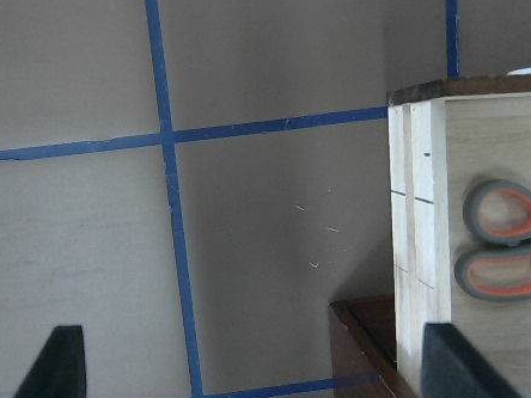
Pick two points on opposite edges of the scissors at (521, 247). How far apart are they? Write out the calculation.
Physical size ≈ 7.1 cm
Endpoints: (514, 300), (530, 191)
Size in pixels = √((530 − 514)² + (300 − 191)²) = 110 px
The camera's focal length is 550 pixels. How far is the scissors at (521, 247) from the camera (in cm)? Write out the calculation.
Distance from the camera = focal length × physical size / size in pixels = 550 × 7.1 / 110 = 35.5 cm
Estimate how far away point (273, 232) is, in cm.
46.8
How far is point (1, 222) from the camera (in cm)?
45.6
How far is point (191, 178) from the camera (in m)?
0.46
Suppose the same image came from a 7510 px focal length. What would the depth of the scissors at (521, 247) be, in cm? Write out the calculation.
Distance from the camera = focal length × physical size / size in pixels = 7510 × 7.1 / 110 = 484.7 cm
